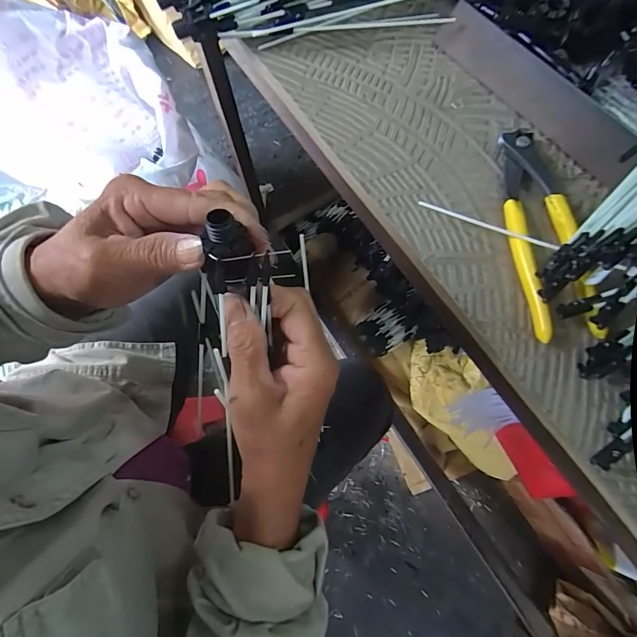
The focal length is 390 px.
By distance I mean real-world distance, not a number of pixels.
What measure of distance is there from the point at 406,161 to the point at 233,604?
31.8cm

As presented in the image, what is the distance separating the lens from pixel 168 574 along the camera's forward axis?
30.9cm

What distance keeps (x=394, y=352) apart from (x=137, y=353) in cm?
66.5

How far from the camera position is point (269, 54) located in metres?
0.34

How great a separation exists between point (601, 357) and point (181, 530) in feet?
1.14

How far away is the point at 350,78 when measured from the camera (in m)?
0.33

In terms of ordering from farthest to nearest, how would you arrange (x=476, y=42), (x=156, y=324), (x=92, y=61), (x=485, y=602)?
(x=485, y=602), (x=92, y=61), (x=156, y=324), (x=476, y=42)

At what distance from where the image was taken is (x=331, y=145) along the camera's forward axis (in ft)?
1.02

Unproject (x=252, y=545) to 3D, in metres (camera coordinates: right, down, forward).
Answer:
(-0.037, 0.127, 0.218)

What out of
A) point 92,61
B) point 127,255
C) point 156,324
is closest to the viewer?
point 127,255

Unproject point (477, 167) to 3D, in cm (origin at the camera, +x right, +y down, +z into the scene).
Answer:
(12.5, -11.9, 30.6)

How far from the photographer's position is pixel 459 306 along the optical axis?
26.9cm

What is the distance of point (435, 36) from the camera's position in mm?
340

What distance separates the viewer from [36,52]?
0.68 metres

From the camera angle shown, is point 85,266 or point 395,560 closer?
point 85,266

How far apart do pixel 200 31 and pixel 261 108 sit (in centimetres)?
116.7

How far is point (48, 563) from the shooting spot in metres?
0.17

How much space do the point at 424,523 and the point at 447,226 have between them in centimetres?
90.1

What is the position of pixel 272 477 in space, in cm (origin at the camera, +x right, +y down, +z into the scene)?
(-2.5, 8.6, 21.0)

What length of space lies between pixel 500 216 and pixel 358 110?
0.14 metres

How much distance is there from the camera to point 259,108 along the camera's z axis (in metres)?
1.38

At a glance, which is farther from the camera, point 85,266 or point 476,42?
point 476,42

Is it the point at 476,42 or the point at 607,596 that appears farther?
the point at 607,596
